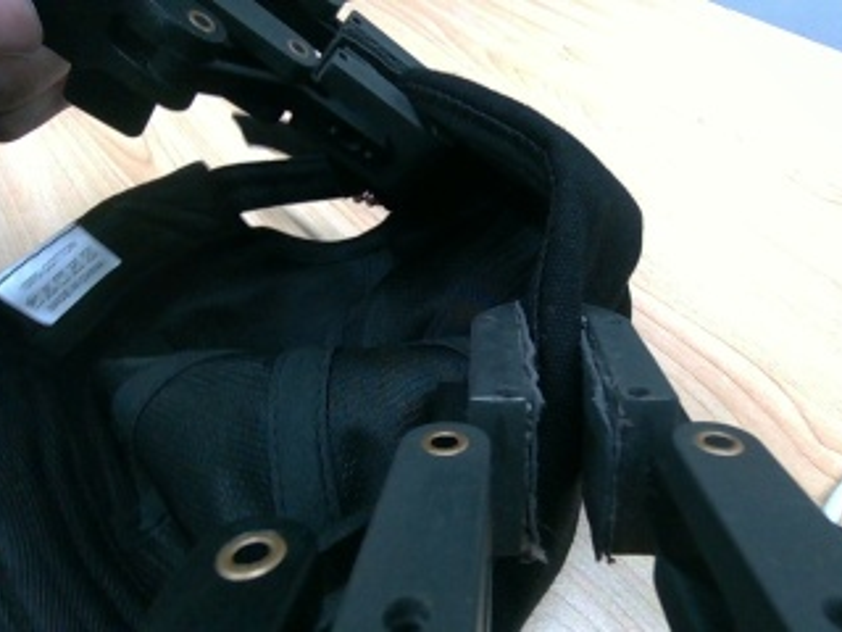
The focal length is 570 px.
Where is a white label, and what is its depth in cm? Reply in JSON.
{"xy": [56, 272], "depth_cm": 18.6}
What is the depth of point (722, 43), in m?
0.442
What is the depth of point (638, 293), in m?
0.251
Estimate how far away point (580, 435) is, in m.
0.090
